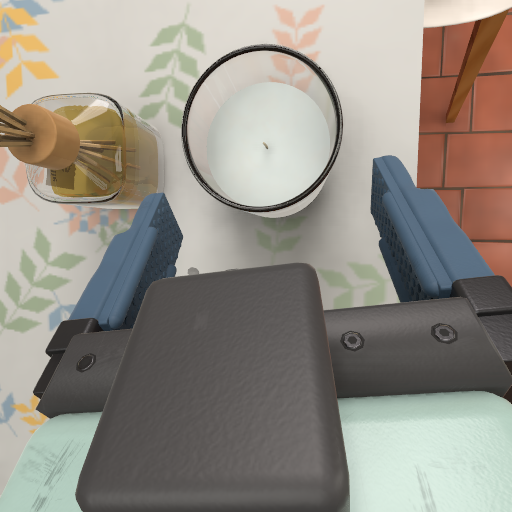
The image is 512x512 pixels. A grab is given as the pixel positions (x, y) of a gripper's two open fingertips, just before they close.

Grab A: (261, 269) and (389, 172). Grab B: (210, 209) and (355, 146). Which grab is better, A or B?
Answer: B

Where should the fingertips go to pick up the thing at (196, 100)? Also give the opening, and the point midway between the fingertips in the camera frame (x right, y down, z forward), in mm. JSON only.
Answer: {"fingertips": [[211, 185], [334, 125]], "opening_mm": 90, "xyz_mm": [10, -66, 217]}

